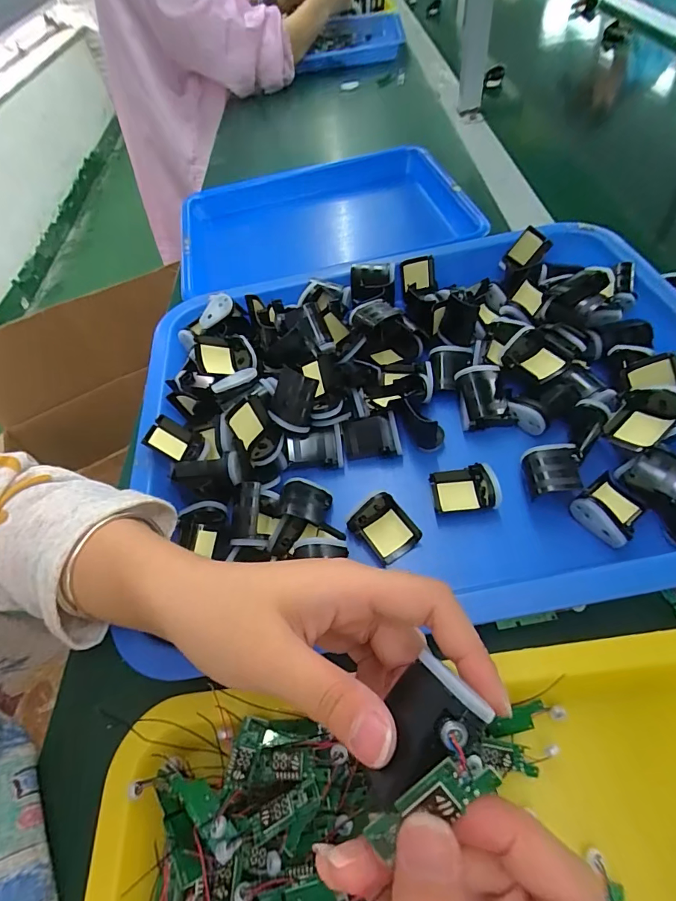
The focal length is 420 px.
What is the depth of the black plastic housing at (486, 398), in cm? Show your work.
Opposite edges: (475, 365), (488, 428)
True span ≈ 5.0 cm
Apparent span = sqrt((488 - 475)^2 + (428 - 365)^2) = 64 px
Distance from the camera = focal length * true span / apparent span = 420 * 5.0 / 64 = 32.8 cm
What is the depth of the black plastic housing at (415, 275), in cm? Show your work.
Opposite edges: (415, 257), (420, 290)
True span ≈ 3.3 cm
Apparent span = sqrt((420 - 415)^2 + (290 - 257)^2) = 33 px
Distance from the camera = focal length * true span / apparent span = 420 * 3.3 / 33 = 42.0 cm
